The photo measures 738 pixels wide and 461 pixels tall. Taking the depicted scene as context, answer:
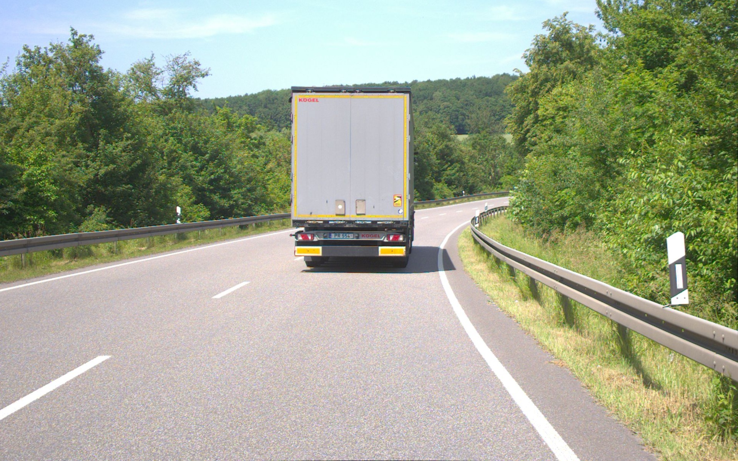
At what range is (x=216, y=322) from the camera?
16.8 metres

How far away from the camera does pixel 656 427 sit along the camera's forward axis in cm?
881

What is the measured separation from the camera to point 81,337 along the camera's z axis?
1468 centimetres

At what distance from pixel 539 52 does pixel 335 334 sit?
58.3 meters

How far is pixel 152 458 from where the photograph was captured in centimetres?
785

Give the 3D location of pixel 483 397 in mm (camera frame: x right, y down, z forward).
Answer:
(925, 1350, 10423)

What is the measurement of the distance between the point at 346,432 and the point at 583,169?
27.8m

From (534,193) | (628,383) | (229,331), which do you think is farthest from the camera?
(534,193)

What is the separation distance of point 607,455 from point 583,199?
30.0 metres

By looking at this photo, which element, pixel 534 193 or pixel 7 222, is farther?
pixel 534 193

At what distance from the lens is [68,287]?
22.8m

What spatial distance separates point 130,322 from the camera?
54.1 ft

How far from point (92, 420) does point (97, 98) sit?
127ft

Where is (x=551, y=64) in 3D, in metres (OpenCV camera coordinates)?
(10.01, -8.72, 71.45)

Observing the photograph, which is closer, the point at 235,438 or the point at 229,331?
the point at 235,438

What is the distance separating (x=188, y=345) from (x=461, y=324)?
4.08 meters

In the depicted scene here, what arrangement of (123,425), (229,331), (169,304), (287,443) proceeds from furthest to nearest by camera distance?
1. (169,304)
2. (229,331)
3. (123,425)
4. (287,443)

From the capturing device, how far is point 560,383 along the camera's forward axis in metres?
11.3

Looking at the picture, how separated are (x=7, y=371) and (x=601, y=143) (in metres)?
25.3

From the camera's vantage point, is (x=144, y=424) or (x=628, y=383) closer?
(x=144, y=424)

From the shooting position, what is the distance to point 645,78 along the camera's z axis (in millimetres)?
36409

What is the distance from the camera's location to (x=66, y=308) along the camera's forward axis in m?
18.6

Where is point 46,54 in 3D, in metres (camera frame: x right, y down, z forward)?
(-11.95, -6.37, 49.25)
